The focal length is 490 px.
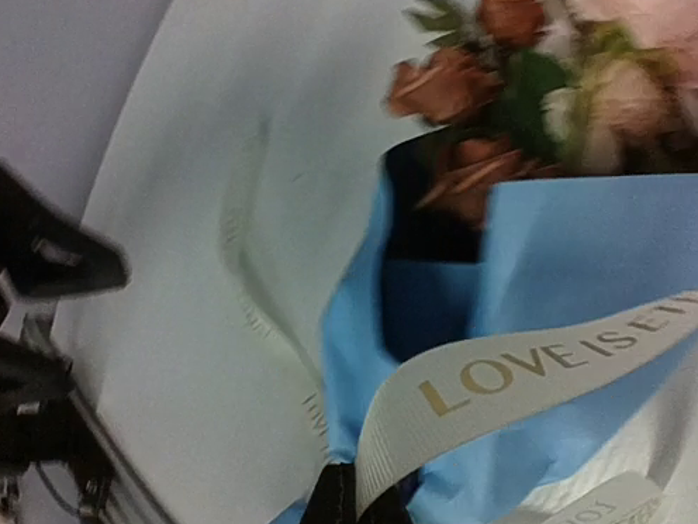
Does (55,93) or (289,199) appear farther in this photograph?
(55,93)

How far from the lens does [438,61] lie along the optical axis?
0.221 meters

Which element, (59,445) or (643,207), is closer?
(643,207)

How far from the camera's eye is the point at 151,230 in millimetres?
466

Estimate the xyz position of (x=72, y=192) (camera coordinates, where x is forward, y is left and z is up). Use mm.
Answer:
(573, 370, 89)

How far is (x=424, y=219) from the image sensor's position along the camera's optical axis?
228 mm

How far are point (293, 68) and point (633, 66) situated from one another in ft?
0.910

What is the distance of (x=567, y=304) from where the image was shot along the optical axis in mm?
155

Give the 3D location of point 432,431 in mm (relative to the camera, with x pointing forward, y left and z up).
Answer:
(89, -16, -33)

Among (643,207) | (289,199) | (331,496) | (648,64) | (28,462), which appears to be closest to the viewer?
(331,496)

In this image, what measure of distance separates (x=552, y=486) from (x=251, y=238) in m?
0.277

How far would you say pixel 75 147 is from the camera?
0.550 m

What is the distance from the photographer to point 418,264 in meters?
0.214

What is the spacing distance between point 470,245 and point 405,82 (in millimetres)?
86

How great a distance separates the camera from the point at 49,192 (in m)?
0.547

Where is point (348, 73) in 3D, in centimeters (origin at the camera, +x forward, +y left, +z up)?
(34.5, 0.1, 14.1)

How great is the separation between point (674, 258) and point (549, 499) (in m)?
0.154

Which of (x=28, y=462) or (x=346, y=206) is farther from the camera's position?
(x=28, y=462)

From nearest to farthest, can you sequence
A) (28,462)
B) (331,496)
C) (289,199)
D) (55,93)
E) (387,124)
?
(331,496) → (387,124) → (289,199) → (28,462) → (55,93)

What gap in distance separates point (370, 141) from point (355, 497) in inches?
10.83

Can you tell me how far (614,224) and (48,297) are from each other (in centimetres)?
23.4

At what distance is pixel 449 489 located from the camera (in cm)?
19.2

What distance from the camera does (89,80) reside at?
0.528 meters
